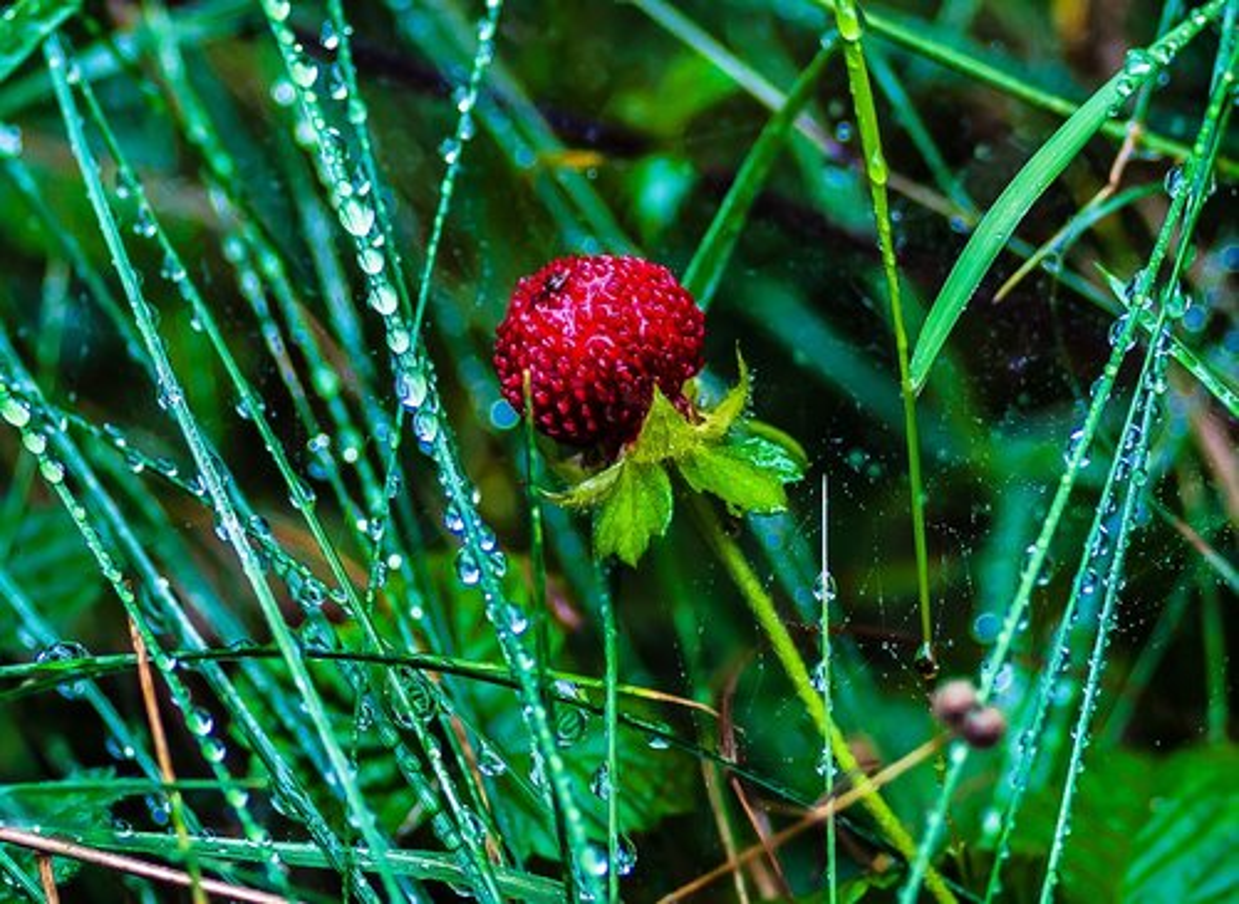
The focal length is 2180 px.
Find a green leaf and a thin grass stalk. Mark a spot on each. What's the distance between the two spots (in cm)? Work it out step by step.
Green leaf: at (1029, 196), depth ≈ 12.5 cm
Thin grass stalk: at (325, 546), depth ≈ 12.0 cm
Gap in the image plane ≈ 4.4 cm
Depth gap = 12.5 - 12.0 = 0.5 cm
Total distance = sqrt(gap in the image plane^2 + depth gap^2) = sqrt(4.4^2 + 0.5^2) = 4.4 cm
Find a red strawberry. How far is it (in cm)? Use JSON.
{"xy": [598, 345], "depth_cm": 12.6}
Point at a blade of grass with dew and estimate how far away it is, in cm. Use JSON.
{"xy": [194, 439], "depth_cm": 12.1}
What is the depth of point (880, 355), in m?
0.174
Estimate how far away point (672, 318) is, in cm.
12.7
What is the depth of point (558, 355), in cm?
12.6
